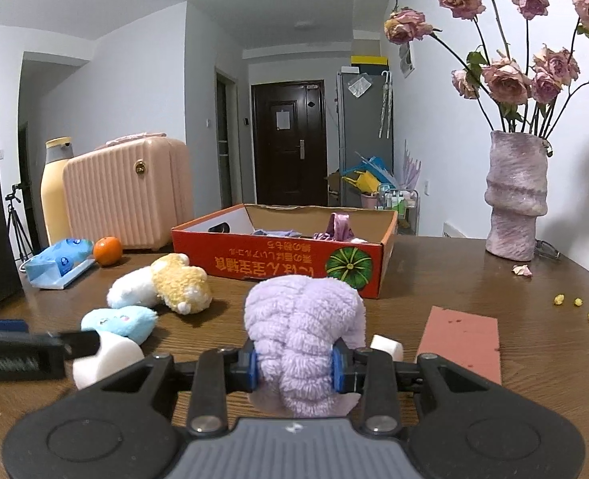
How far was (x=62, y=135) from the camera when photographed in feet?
9.004

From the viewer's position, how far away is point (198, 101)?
9.335 feet

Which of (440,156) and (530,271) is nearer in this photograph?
(530,271)

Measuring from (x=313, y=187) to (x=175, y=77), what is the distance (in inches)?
115.08

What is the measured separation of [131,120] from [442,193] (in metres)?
2.942

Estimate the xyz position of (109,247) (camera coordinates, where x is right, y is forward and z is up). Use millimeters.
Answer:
(-364, 509, -8)

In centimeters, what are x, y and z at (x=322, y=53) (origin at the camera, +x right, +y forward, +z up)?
(44.4, 411.5, 300.0)

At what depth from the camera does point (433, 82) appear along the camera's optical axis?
4.729ft

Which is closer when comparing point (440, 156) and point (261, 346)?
point (261, 346)

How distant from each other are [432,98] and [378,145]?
139.6 cm

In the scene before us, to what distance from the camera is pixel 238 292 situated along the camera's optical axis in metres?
0.393

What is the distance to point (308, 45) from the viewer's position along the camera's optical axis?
3942 mm

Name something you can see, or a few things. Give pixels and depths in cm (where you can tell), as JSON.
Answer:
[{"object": "small white block", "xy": [387, 348]}, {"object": "flower vase", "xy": [515, 201], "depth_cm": 42.7}, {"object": "red cardboard box", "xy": [295, 259], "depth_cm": 38.2}, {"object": "pink sponge", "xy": [461, 341], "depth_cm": 20.9}, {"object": "fluffy lilac plush", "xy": [305, 329], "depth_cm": 11.1}]

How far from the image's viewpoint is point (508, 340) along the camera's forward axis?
245 mm

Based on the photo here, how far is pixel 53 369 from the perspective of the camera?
0.106 metres

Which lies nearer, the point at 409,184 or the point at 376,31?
the point at 409,184

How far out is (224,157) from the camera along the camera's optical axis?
390.9 centimetres

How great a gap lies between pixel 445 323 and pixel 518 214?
35.9 cm
